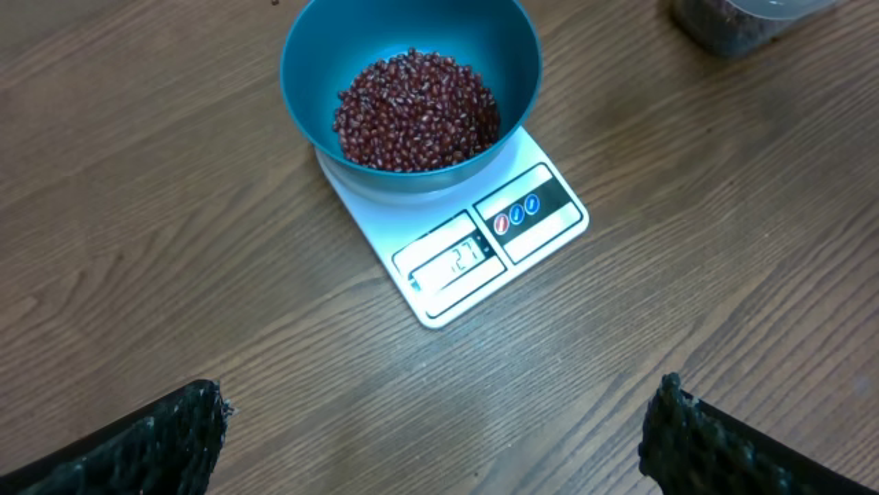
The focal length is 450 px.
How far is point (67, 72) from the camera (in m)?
0.413
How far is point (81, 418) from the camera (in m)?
0.316
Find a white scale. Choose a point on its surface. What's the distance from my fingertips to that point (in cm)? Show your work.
Where the fingertips would meet: at (436, 406), depth ≈ 9.5 cm
White scale: at (459, 238), depth ≈ 33.3 cm
Ahead = object depth - fingertip depth = 33.3 - 9.5 = 23.8 cm
Right of the fingertips ≈ 1.4 cm
Down from the fingertips ≈ -4.1 cm
Total distance = √(ahead² + right² + down²) = √(23.8² + 1.4² + (-4.1)²) = 24.2 cm
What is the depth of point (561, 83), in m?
0.399
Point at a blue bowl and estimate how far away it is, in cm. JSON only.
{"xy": [349, 33], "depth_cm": 32.5}
